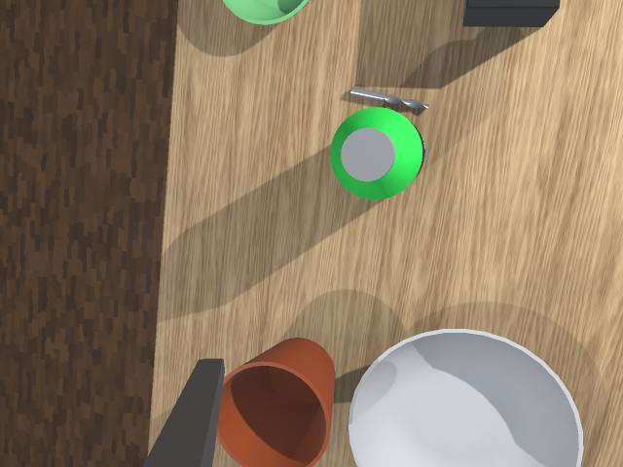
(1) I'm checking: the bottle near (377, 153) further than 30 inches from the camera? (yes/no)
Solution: no
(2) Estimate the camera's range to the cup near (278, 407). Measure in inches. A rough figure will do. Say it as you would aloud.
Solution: eighteen inches
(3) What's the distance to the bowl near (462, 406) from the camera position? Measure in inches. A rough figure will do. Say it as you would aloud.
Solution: seventeen inches
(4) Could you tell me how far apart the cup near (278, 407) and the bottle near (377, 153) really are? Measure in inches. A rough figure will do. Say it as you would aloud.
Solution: ten inches
